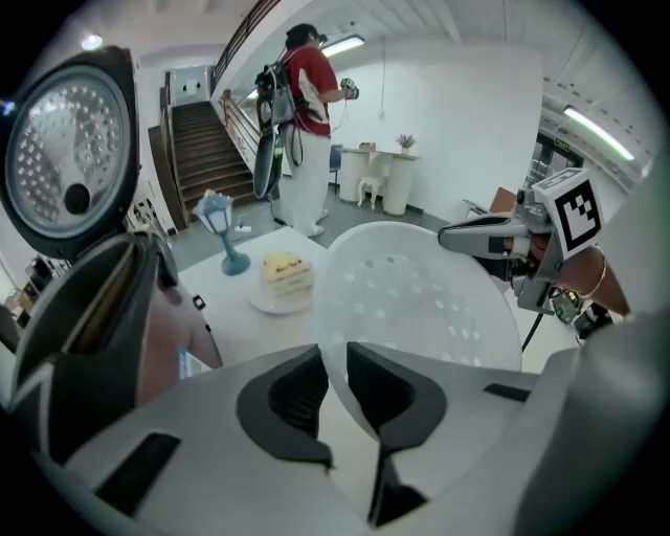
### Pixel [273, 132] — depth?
72.8 cm

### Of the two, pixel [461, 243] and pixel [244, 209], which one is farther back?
pixel [244, 209]

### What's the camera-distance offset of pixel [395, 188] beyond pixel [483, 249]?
163.6 cm

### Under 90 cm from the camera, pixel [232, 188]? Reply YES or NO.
NO

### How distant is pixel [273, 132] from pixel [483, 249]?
110.7 cm

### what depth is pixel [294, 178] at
103.7 cm

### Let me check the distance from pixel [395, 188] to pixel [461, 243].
195.9 cm

